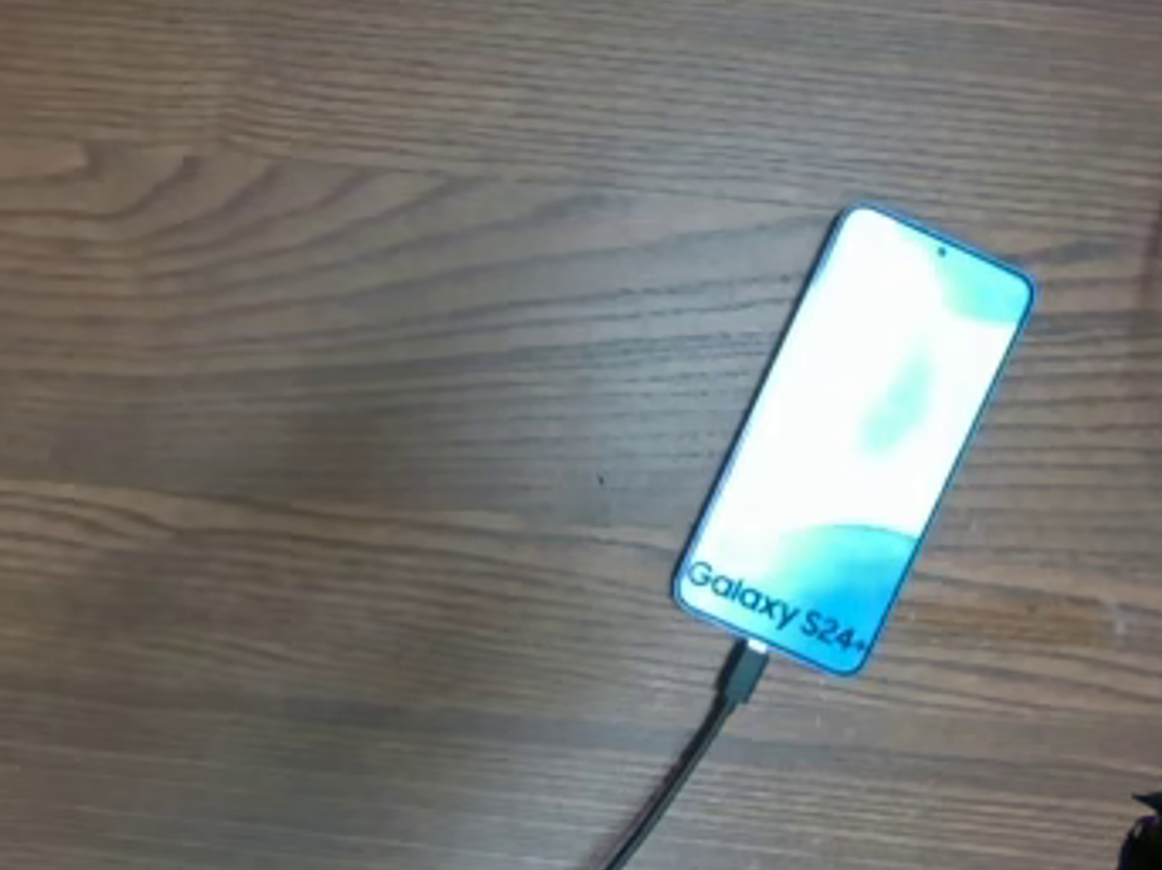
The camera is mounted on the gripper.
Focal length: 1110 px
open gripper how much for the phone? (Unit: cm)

7.5 cm

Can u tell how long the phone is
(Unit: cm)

15.7 cm

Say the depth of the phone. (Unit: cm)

38.9 cm

